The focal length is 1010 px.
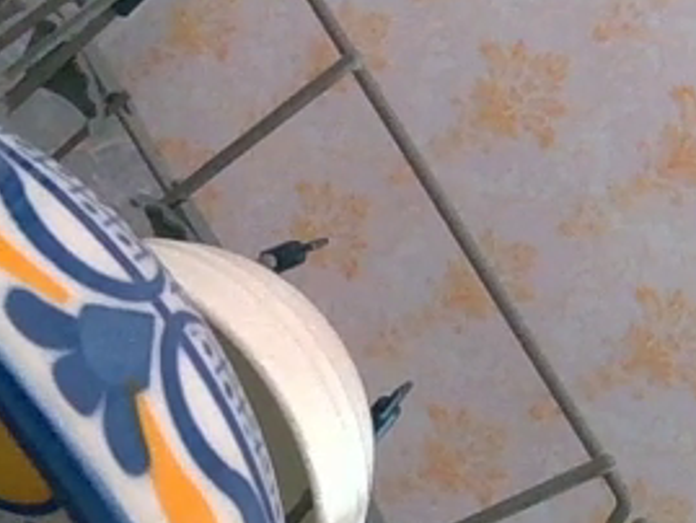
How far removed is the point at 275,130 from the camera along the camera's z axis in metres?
0.570

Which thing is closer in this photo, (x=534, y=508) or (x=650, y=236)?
(x=650, y=236)

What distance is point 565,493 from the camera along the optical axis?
0.519 meters

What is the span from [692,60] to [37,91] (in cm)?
30.1

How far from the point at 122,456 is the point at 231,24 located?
53.4 centimetres

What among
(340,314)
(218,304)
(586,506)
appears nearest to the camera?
(218,304)

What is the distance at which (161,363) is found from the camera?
3.02 inches

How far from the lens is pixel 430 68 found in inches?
20.87

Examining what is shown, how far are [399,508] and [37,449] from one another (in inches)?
20.30

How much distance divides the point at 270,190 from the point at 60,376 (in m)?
0.514

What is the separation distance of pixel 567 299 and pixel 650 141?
85mm

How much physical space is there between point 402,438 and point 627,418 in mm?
120

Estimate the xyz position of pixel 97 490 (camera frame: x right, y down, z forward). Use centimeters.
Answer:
(-1.5, 1.4, 6.0)

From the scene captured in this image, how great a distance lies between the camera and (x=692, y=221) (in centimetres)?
48.4

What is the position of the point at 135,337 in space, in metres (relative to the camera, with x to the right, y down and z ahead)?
(-0.016, 0.006, 0.076)

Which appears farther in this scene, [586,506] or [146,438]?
[586,506]

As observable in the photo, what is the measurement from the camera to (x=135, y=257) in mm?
85

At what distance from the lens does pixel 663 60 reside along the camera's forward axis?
1.584 feet

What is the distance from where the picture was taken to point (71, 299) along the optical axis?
71 mm

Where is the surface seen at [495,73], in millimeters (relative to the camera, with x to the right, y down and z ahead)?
(73, -93, 516)

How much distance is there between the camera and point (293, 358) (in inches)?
9.25

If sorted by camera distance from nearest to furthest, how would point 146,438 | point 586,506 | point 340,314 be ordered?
point 146,438, point 586,506, point 340,314

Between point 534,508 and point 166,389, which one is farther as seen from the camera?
point 534,508
